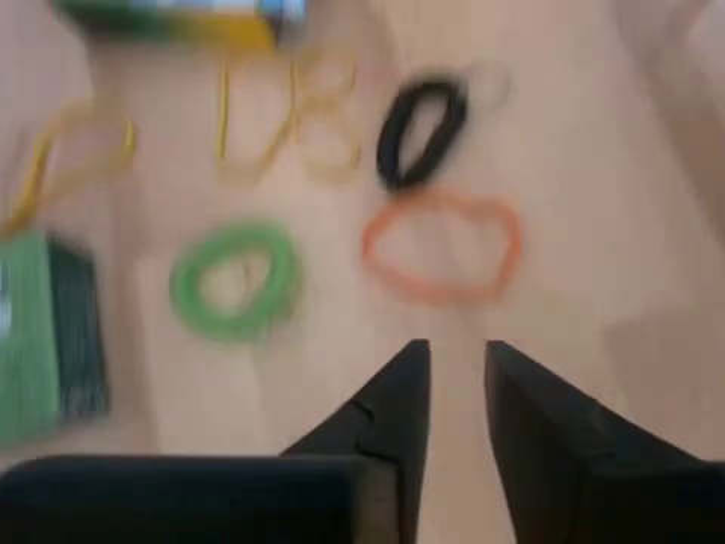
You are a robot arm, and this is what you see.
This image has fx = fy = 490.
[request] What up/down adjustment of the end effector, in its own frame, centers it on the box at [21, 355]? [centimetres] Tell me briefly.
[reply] Move 3.1 centimeters down.
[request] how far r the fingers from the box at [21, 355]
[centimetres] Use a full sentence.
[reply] Measured at the fingertips, my distance to the box at [21, 355] is 16.2 centimeters.
